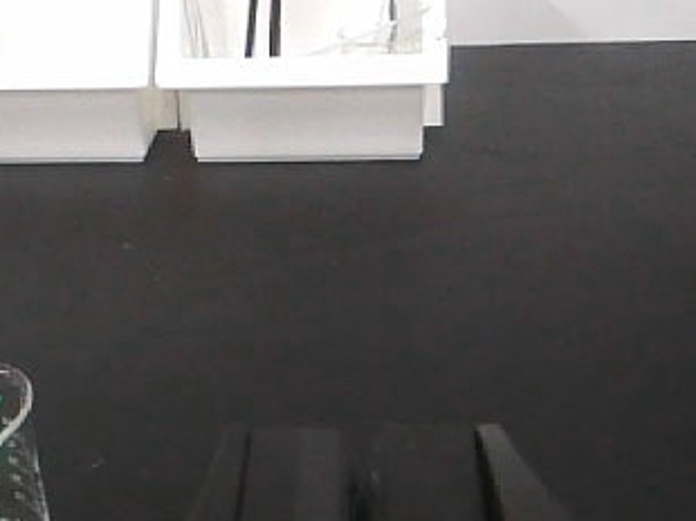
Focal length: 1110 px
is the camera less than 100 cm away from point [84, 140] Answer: Yes
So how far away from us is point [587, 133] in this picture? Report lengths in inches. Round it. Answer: 25 in
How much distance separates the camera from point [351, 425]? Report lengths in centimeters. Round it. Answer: 41 cm
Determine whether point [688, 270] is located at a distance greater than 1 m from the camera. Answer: No
